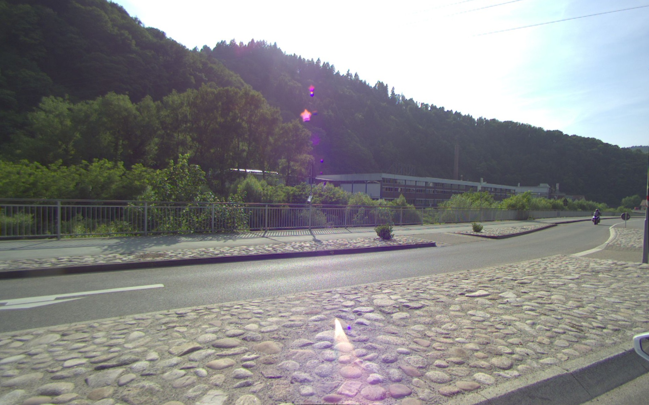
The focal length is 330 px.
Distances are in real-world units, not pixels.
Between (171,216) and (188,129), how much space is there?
65.5m

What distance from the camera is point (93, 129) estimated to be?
6087 cm

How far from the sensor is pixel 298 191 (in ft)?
163

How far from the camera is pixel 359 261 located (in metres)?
8.67

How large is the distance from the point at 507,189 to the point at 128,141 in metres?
63.2

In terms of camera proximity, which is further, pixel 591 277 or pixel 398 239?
pixel 398 239

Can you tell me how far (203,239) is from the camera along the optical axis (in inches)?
426

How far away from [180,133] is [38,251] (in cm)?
6713

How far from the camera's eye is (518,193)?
37.5 meters

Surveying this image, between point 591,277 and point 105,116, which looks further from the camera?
point 105,116

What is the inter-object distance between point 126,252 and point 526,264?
9.44m

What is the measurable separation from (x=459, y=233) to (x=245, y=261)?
12.0m

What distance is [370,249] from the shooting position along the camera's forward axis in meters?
10.8

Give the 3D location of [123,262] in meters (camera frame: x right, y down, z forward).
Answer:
(-4.65, 1.26, 7.63)

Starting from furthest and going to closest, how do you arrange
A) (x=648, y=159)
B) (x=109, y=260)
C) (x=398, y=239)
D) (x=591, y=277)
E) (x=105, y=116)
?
(x=105, y=116) → (x=398, y=239) → (x=648, y=159) → (x=109, y=260) → (x=591, y=277)

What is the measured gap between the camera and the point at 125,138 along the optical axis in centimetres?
6221

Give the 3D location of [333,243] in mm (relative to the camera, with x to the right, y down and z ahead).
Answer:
(217, 1213, 10823)

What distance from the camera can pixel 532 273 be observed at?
6237 millimetres

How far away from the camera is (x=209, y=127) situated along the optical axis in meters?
70.8

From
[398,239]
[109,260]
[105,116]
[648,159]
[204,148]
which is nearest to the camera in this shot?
[109,260]

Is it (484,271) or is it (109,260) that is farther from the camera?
(109,260)

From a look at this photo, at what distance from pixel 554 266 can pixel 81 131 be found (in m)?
74.3

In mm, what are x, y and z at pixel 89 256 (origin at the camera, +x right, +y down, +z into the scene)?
(-5462, 1146, 7649)
